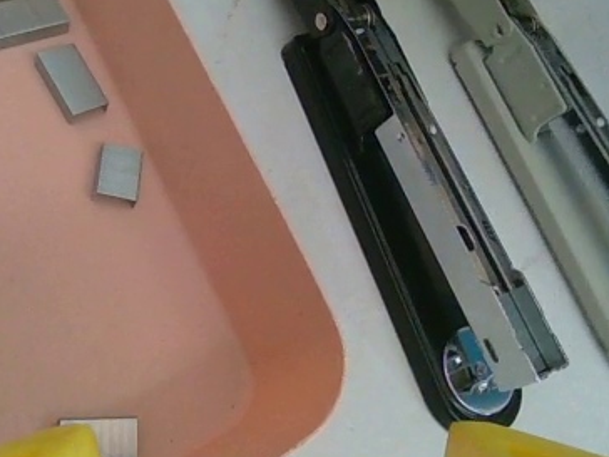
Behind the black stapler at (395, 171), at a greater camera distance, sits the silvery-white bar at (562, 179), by 3.6 cm.
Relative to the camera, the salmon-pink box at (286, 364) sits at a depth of 17.2 cm.
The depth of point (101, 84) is 20.1 cm.
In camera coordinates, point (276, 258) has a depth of 16.9 cm.
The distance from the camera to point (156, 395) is 17.7 cm.
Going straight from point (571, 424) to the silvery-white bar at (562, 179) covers 8.9 cm.
